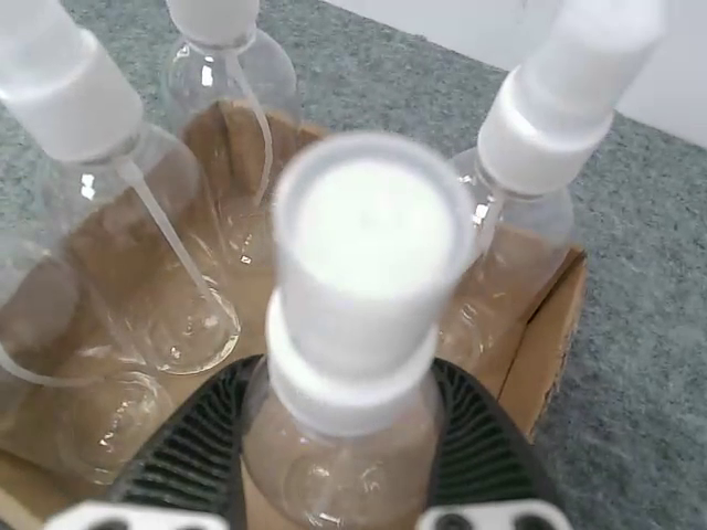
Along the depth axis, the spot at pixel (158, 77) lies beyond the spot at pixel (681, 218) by seven centimetres.
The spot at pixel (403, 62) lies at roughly thirty-eight centimetres from the camera.
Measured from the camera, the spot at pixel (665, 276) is twenty-seven centimetres away.
